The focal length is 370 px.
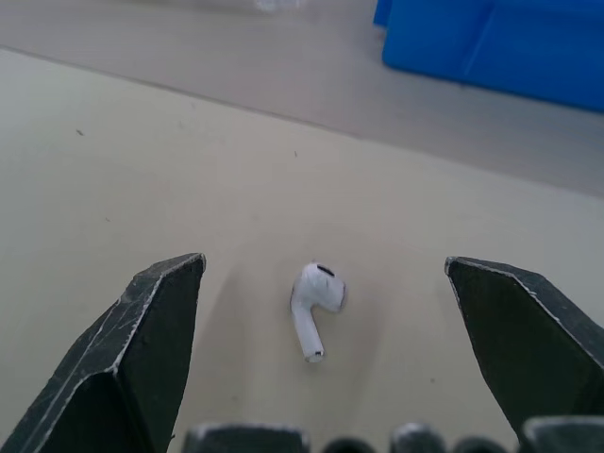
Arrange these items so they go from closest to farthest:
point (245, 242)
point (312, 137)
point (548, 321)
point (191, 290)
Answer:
point (548, 321) → point (191, 290) → point (245, 242) → point (312, 137)

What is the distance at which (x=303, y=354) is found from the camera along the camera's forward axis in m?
0.108

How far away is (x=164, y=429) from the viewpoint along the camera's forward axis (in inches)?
2.65

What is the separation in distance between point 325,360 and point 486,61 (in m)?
0.187

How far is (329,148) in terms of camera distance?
173 millimetres

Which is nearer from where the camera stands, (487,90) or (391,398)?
(391,398)

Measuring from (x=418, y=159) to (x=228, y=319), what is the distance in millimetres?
116

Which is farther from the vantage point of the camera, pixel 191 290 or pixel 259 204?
pixel 259 204

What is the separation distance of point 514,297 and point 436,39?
0.564 ft

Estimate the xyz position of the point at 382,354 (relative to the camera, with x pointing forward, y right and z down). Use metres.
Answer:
(0.110, 0.024, 0.038)

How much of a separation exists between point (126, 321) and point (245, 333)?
0.050 metres

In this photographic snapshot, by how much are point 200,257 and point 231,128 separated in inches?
3.56

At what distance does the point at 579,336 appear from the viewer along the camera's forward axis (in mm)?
60

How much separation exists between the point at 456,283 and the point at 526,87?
169mm

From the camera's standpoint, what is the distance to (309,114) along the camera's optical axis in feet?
0.617

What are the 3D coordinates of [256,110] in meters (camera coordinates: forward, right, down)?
(0.185, -0.024, -0.058)

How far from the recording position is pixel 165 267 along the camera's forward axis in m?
0.084

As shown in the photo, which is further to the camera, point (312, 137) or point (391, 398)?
point (312, 137)

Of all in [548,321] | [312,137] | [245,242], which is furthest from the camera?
[312,137]

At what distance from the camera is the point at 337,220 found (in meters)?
0.142

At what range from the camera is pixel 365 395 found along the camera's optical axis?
10.3cm

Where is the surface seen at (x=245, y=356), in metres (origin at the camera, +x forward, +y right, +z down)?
(0.106, -0.017, 0.037)

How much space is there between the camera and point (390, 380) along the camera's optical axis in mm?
105
